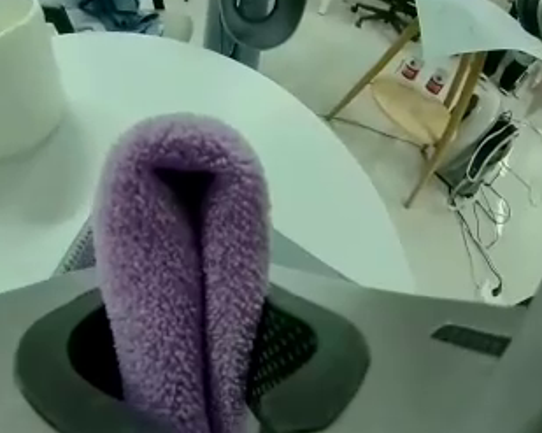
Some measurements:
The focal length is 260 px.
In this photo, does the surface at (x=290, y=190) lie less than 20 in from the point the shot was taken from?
Yes
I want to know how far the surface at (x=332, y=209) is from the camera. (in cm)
I'd estimate 17.7 cm.
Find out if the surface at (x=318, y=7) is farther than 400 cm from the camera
No
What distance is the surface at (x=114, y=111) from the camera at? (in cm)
About 16.2 cm.
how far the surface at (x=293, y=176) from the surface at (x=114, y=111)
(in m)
~0.139 m
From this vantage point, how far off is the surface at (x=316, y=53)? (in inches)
About 59.8 in from the camera.
